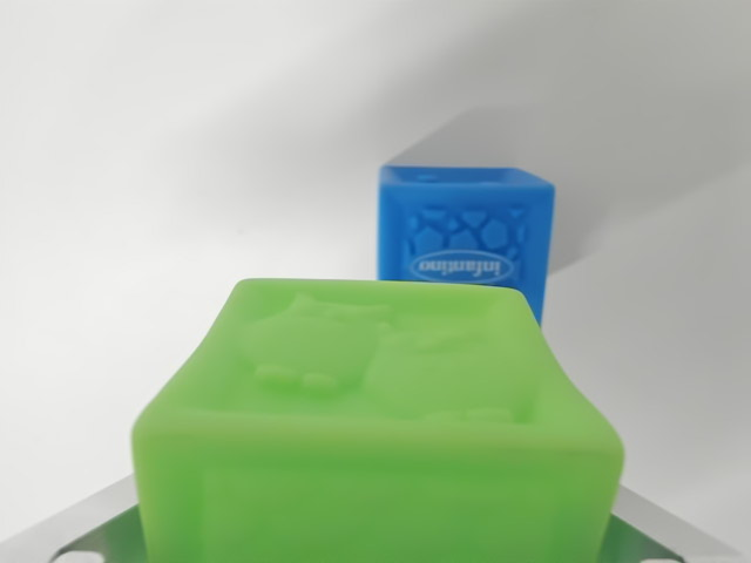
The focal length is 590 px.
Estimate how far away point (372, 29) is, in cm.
21.4
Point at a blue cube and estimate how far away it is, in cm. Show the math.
Position in the image: (454, 225)
Edge pixels: (379, 228), (548, 247)
Size in pixels = sqrt((548 - 379)^2 + (247 - 228)^2) = 170 px
True size ≈ 5.3 cm
Depth = focal length * true size / size in pixels = 590 * 5.3 / 170 = 18.4 cm
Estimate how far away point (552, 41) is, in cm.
21.5
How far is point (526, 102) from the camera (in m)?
0.221
